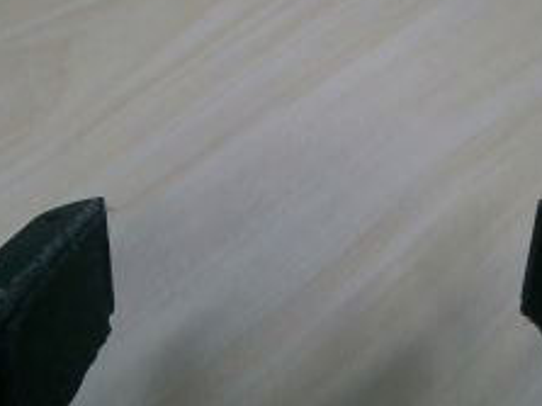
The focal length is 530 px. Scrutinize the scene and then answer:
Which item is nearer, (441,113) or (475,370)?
(475,370)

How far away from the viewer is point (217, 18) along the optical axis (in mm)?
174

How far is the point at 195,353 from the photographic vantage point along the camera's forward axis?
12.4cm

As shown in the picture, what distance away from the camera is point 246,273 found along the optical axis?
0.436 ft

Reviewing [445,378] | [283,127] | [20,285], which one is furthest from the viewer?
[283,127]

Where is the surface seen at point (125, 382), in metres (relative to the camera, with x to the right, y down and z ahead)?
(-0.033, 0.041, 0.120)

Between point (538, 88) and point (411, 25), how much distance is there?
45mm

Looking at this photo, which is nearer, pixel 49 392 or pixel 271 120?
pixel 49 392

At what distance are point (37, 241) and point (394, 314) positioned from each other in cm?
8.4

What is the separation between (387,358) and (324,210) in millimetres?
41

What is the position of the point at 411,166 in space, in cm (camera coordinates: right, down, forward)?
(4.0, -1.0, 14.8)

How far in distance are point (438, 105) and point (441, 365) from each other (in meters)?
0.077

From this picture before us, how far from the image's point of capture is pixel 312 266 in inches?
5.27

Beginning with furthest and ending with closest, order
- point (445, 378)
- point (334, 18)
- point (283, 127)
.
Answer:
point (334, 18) → point (283, 127) → point (445, 378)

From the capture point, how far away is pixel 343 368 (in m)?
0.122

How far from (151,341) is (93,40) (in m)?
0.100

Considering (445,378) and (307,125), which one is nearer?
(445,378)

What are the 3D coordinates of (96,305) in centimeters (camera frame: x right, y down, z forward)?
(-3.0, 1.7, 9.0)

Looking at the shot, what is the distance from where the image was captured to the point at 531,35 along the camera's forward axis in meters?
0.172

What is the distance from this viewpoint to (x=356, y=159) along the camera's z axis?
5.86 inches

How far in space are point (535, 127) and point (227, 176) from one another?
92mm

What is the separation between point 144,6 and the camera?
0.176 meters

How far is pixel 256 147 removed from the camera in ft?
0.493
